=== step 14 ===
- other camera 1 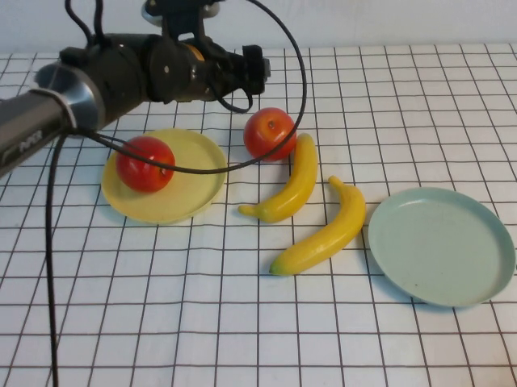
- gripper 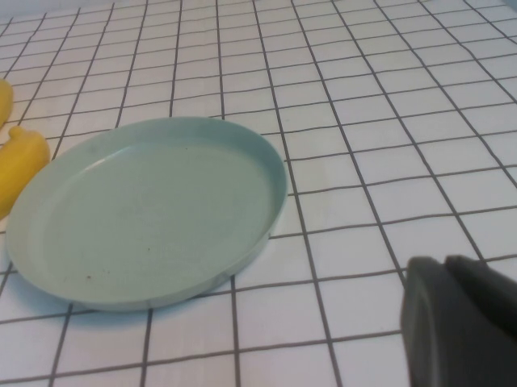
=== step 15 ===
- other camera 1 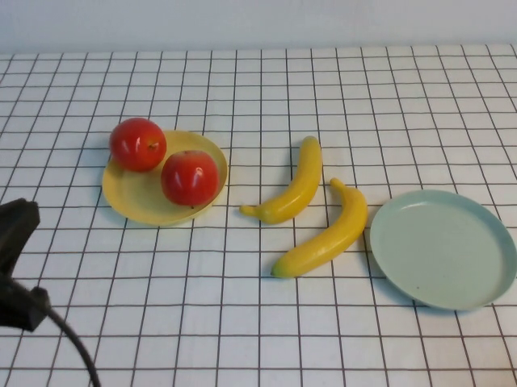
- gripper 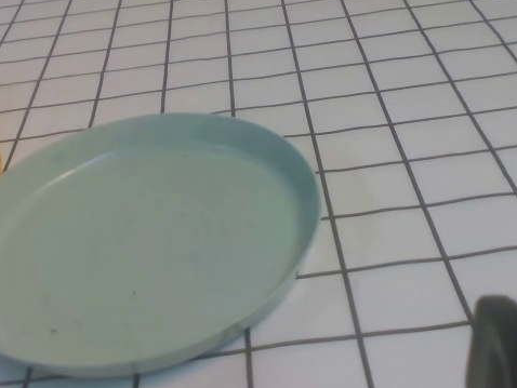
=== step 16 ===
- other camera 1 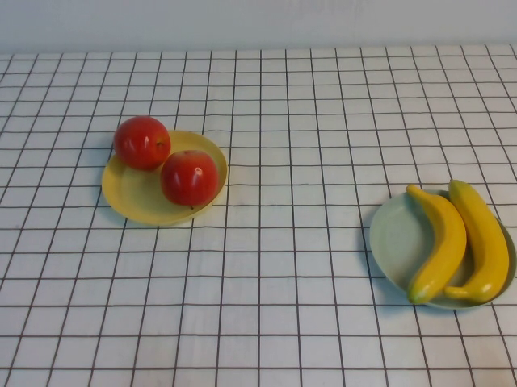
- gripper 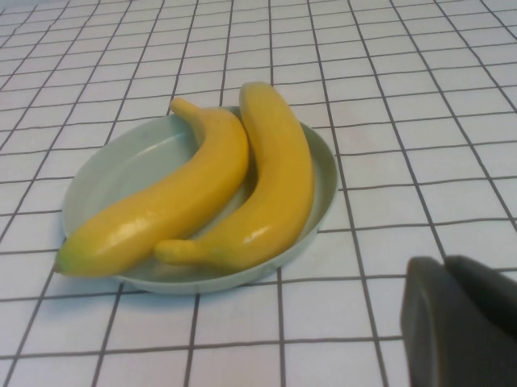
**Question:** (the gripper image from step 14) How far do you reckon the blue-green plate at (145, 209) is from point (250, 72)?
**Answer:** Best guess: 22.0 cm.

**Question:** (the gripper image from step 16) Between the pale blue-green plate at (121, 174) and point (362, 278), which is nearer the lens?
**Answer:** Looks like point (362, 278).

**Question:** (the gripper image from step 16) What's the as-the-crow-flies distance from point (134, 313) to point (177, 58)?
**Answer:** Around 34.8 cm, point to point.

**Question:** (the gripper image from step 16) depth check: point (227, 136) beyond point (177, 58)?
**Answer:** no

